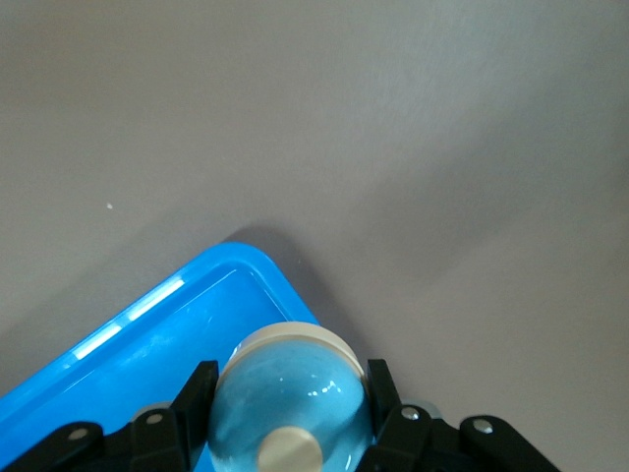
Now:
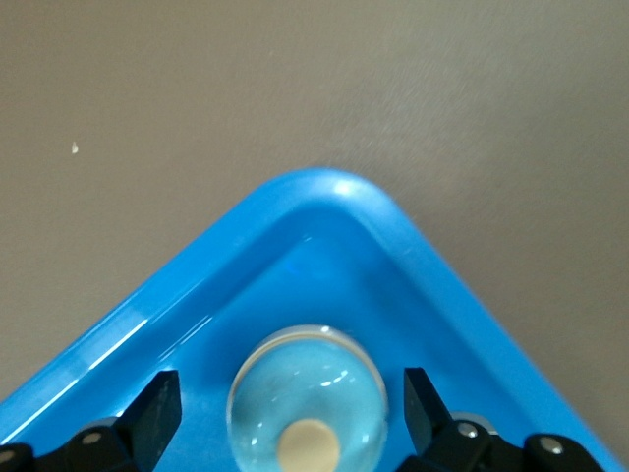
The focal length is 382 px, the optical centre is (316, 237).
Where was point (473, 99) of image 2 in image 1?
[339, 194]
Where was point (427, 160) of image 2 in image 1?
[308, 228]
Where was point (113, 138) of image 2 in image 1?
[129, 201]
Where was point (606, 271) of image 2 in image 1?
[406, 300]
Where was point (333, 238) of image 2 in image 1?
[247, 271]
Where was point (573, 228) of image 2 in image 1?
[390, 274]
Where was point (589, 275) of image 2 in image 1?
[395, 301]
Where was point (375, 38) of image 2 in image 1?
[284, 152]
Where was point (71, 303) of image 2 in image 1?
[107, 290]
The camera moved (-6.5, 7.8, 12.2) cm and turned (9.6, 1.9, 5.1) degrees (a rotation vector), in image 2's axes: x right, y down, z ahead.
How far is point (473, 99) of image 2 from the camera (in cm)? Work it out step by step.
Match in image 1: (339, 194)
Lens distortion: small
With the camera's turn undone = (339, 194) rotated by (-9.6, -1.9, -5.1) degrees = (325, 257)
Disparity in y = 257 - 99 = 158 px
Pixels from centre = 257 - 237 = 20 px
Depth = (focal length × move down - pixels from centre × move ahead) / disparity = (382 × 7.8 - 20 × 12.2) / 158 = (2979.6 - 244) / 158 = 2735.6 / 158 = 17.3 cm
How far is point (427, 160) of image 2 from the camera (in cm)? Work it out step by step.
Match in image 1: (308, 228)
Lens distortion: small
With the camera's turn undone = (308, 228) rotated by (-9.6, -1.9, -5.1) degrees = (297, 294)
Disparity in y = 294 - 160 = 134 px
Pixels from centre = 294 - 237 = 57 px
Depth = (focal length × move down - pixels from centre × move ahead) / disparity = (382 × 7.8 - 57 × 12.2) / 134 = (2979.6 - 695.4) / 134 = 2284.2 / 134 = 17.0 cm
